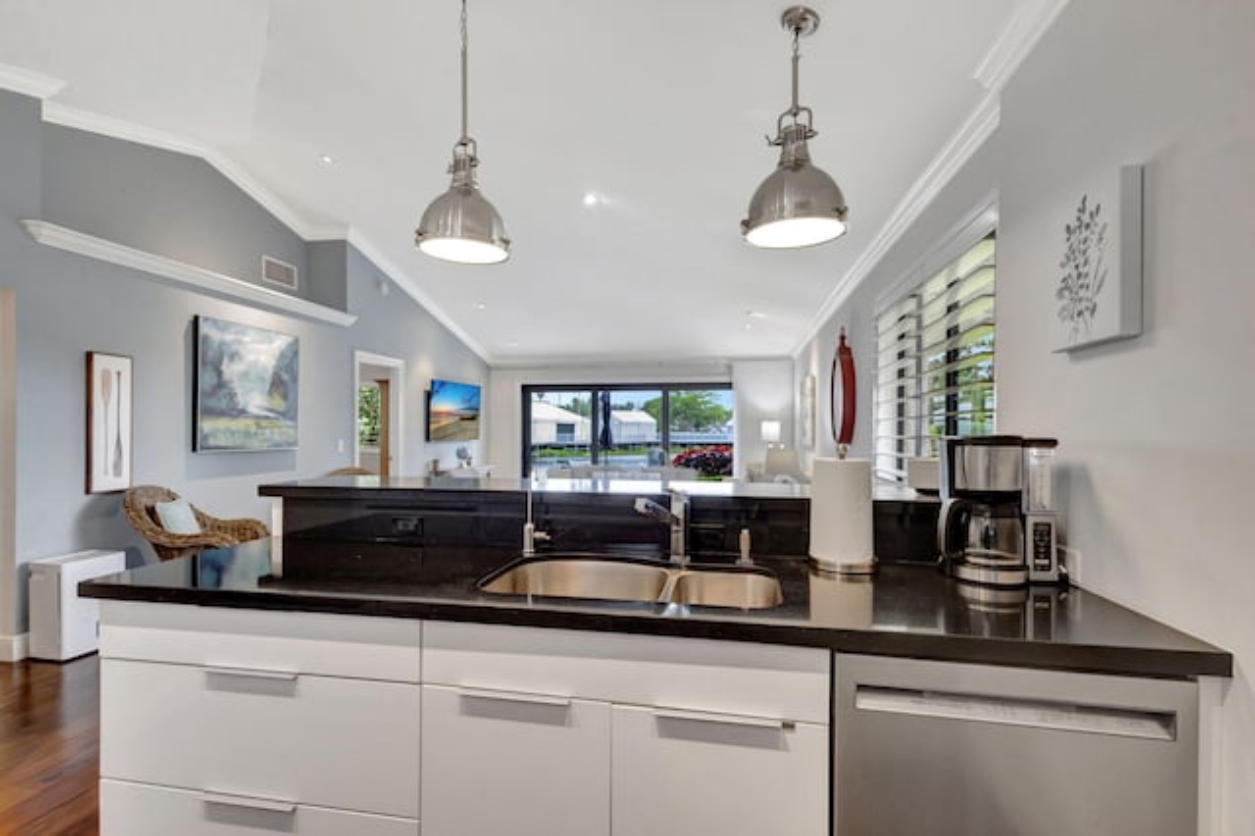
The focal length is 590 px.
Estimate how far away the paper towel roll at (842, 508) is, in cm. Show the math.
Edges: (842, 458), (842, 573)
Actual size: about 29.8 cm
Size in pixels = 573 - 458 = 115 px
Depth = focal length * actual size / size in pixels = 590 * 29.8 / 115 = 152.9 cm
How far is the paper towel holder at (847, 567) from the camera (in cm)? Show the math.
Edges: (810, 565), (876, 567)
Actual size: about 17.0 cm
Size in pixels = sqrt((876 - 810)^2 + (567 - 565)^2) = 66 px
Depth = focal length * actual size / size in pixels = 590 * 17.0 / 66 = 152.0 cm
